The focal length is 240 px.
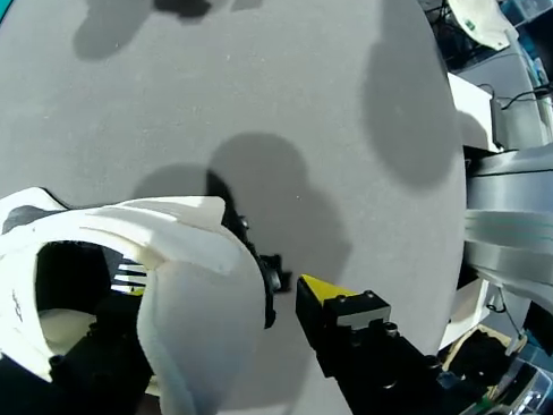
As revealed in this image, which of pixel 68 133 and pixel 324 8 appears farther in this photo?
pixel 324 8

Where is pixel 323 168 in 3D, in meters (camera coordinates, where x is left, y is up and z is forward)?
(-0.035, 0.028, 0.172)

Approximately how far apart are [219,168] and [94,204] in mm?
99

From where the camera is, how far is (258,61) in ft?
0.519

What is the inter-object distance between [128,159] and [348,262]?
0.182 meters

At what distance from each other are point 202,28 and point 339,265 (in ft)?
0.718

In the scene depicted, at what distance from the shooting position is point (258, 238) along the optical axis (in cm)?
16.5

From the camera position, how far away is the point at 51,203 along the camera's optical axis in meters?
0.128

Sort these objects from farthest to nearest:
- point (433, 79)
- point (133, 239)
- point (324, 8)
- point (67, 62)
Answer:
1. point (433, 79)
2. point (324, 8)
3. point (67, 62)
4. point (133, 239)

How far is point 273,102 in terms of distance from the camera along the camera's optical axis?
0.162m

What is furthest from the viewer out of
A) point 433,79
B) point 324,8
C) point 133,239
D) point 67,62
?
point 433,79

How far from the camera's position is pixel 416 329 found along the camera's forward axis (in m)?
0.206

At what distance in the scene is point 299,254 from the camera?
17.2 centimetres

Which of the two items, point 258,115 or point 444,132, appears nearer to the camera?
point 258,115

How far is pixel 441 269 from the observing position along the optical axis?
0.680ft

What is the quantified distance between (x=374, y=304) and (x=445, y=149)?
21.2cm

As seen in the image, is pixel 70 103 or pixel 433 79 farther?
pixel 433 79

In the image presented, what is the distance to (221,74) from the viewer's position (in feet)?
0.502

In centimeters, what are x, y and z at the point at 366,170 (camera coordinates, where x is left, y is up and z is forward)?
(-7.2, 2.8, 18.0)

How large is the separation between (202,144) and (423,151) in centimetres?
19.5

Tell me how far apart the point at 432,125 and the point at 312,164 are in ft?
0.475

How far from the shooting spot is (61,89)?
0.403ft

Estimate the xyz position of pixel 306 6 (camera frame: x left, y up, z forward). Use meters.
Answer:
(-0.034, 0.184, 0.163)
